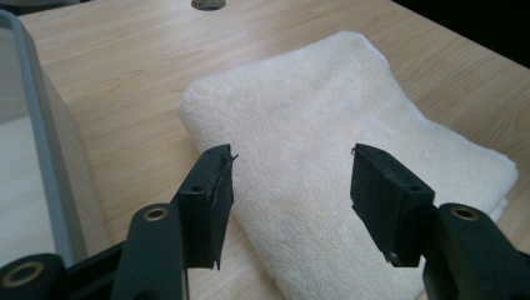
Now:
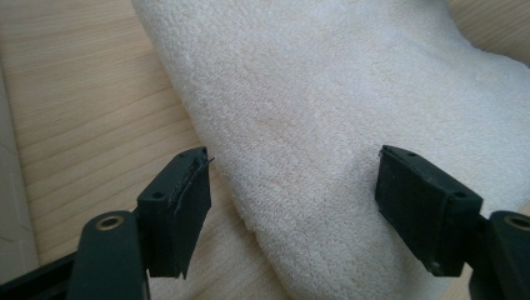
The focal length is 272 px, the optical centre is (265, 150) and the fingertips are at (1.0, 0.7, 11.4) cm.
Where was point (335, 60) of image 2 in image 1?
[322, 150]
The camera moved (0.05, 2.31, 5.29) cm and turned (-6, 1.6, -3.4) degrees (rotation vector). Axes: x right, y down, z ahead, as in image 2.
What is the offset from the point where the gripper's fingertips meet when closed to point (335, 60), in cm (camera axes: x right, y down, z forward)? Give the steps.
Match in image 1: (322, 150)
Lens distortion: small
With the camera's turn undone = (322, 150) rotated by (6, -1.6, 3.4) degrees = (315, 125)
Disparity in y = 125 - 60 = 65 px
Pixels from centre = 125 - 150 = -25 px
Depth = (focal length · move down - pixels from centre · move ahead) / disparity = (272 · 2.31 - (-25) · 5.29) / 65 = (628.32 - (-132.25)) / 65 = 760.57 / 65 = 11.7 cm
Right of the camera = (x - centre x) · depth / focal length = (335 - 265) · 11.7 / 272 = 3.0 cm
Down from the camera = (y - centre y) · depth / focal length = (60 - 150) · 11.7 / 272 = -3.9 cm
From the fingertips = (right, down, depth) - fingertips = (3.0, -3.9, 11.7) - (1.0, 0.7, 11.4) = (2.0, -4.6, 0.3) cm
Would the fingertips close on that exact spot? no
